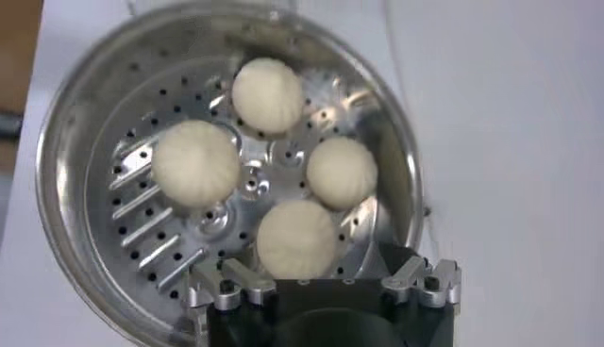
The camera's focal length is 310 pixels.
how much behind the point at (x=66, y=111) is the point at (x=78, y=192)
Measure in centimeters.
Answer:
3.2 cm
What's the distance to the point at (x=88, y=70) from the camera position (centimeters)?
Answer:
22.4 cm
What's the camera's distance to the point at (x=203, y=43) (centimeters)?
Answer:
31.1 cm
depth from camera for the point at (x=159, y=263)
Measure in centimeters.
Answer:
25.8 cm
